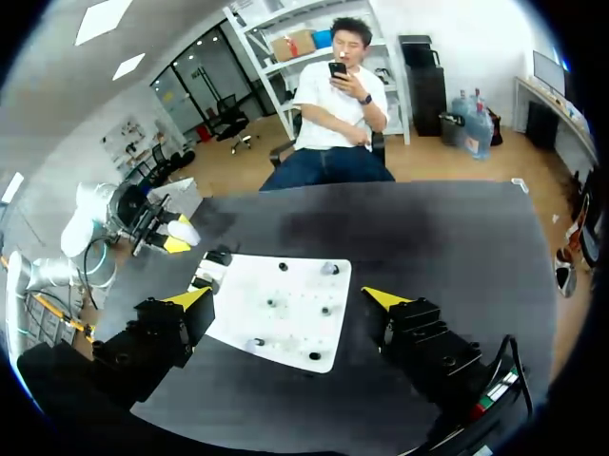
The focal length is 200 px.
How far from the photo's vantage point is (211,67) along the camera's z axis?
9.523ft

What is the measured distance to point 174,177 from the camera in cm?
351.1

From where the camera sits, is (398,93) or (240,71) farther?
(240,71)

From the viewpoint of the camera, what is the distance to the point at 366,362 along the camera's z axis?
18.2 cm

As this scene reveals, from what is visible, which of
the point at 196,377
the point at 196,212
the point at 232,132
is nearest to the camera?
the point at 196,377

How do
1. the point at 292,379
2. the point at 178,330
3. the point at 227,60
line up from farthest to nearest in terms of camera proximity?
the point at 227,60 > the point at 292,379 > the point at 178,330

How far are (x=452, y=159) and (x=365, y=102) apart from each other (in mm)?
1136

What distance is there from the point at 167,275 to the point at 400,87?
1.956 m

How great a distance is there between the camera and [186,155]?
3574 millimetres

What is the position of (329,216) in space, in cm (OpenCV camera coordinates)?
(6.4, -1.0, 35.5)

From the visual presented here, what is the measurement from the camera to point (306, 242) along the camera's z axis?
0.336 m

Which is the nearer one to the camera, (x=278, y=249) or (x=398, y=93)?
(x=278, y=249)

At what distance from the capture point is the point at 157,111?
3.580 metres

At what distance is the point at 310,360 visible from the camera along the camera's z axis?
0.203 meters

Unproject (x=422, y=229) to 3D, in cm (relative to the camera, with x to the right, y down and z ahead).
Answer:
(19.9, 1.2, 26.4)

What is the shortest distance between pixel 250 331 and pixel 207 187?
2.524 meters

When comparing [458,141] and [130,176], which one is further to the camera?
[130,176]

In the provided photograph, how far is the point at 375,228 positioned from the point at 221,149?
360.4 cm

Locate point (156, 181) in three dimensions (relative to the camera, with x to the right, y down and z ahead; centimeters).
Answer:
(-248.5, -72.3, 300.2)

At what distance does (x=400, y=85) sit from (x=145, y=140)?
494.9 centimetres

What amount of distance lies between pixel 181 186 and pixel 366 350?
2.195ft

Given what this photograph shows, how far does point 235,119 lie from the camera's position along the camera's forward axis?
257.2 cm

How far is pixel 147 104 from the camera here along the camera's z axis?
10.859 feet
